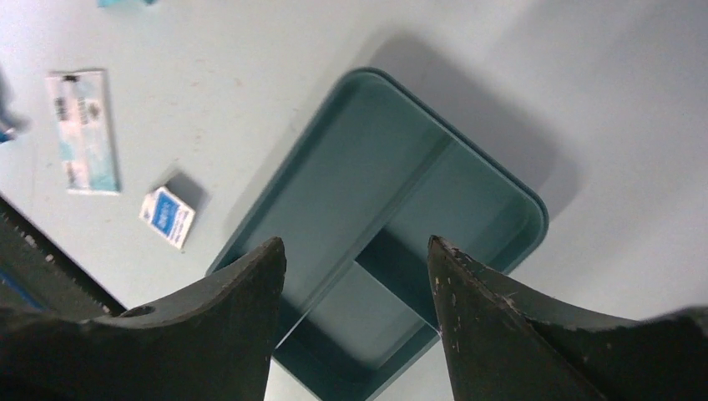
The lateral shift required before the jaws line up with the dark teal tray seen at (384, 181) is 0.8 inches to the right.
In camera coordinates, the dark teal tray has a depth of 10.0 inches.
